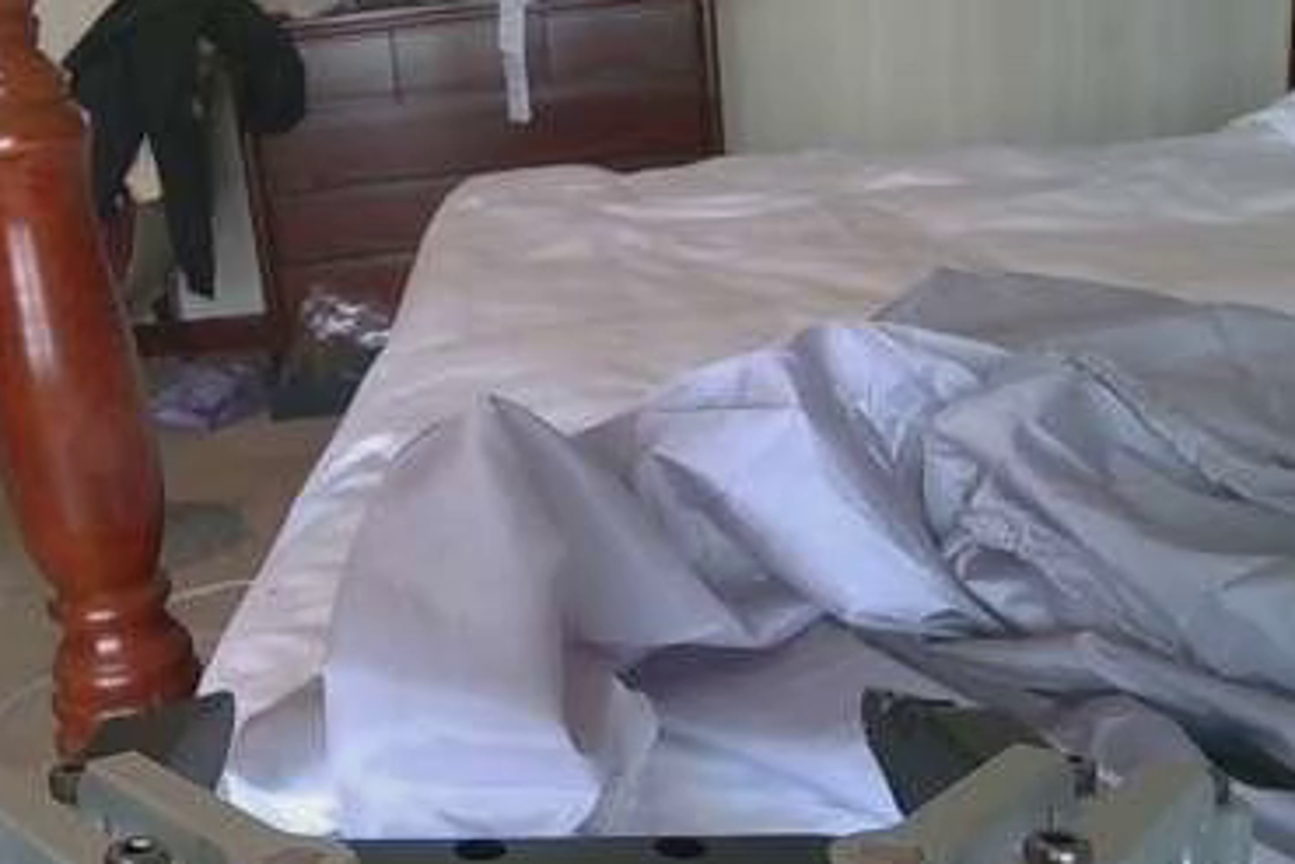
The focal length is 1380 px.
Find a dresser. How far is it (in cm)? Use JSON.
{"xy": [407, 120], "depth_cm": 333.3}
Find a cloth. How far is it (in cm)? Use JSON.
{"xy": [134, 68], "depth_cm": 298.5}
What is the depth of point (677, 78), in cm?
328.2
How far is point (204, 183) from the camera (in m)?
3.076
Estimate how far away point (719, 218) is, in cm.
149.8
